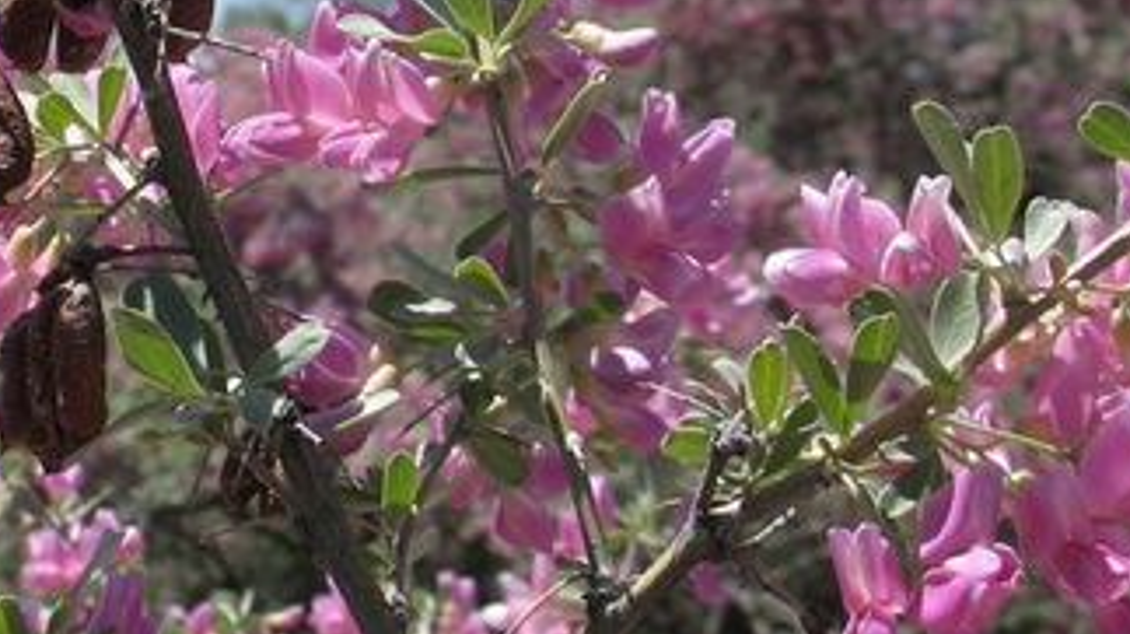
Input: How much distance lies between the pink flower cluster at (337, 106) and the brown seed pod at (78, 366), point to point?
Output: 1.9 inches
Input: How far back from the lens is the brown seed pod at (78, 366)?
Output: 15.1 inches
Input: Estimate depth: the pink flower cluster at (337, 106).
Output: 16.0 inches
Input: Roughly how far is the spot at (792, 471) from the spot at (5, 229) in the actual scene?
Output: 3.9 inches
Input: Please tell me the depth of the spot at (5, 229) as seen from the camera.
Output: 15.9 inches
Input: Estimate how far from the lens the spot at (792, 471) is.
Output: 15.0 inches
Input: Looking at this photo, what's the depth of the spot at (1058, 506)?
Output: 14.0 inches
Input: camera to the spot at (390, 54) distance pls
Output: 15.8 inches
